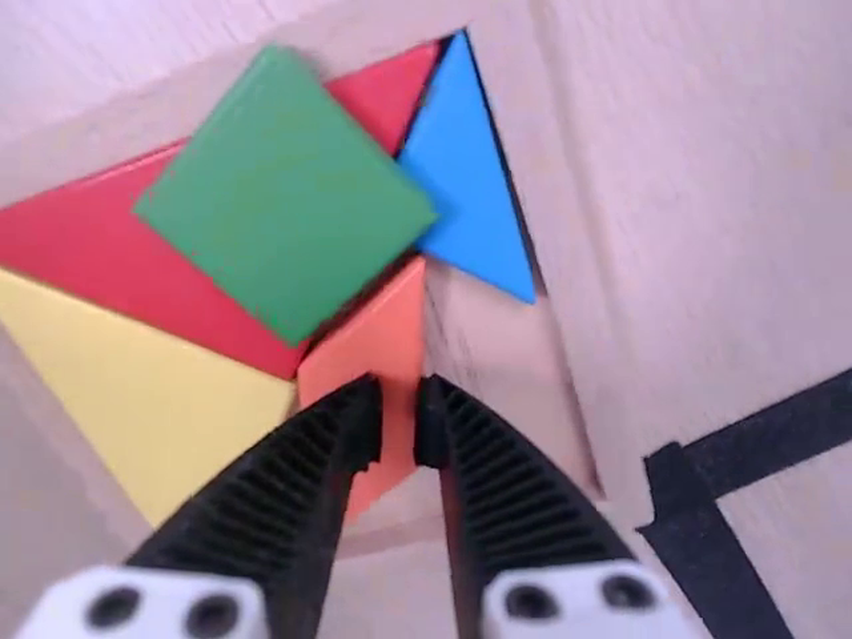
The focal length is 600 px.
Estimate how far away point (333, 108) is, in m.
0.097
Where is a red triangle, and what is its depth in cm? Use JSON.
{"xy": [108, 260], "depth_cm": 11.6}
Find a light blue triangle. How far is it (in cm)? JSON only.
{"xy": [466, 200], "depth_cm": 10.8}
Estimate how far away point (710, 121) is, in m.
0.105
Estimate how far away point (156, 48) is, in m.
0.101
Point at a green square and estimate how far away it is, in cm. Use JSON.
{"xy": [282, 212], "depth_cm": 10.5}
